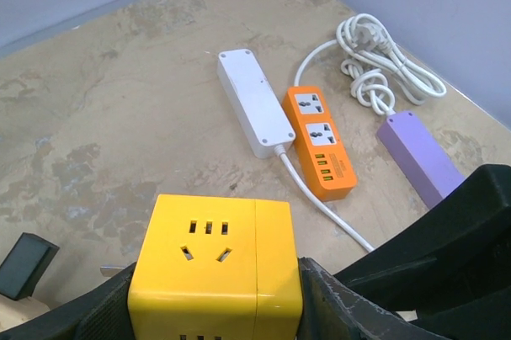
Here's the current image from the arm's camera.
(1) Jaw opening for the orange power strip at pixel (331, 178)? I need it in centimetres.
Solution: Looks like 5.8 cm.
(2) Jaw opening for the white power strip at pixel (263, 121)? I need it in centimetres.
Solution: Looks like 5.6 cm.
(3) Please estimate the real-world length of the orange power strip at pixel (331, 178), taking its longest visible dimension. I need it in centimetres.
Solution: It's about 16.3 cm long.
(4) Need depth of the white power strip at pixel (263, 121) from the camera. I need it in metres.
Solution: 0.447 m.
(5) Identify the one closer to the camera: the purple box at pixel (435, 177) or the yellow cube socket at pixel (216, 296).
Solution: Going with the yellow cube socket.
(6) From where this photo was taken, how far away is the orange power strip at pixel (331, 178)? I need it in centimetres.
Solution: Estimated at 42.9 cm.
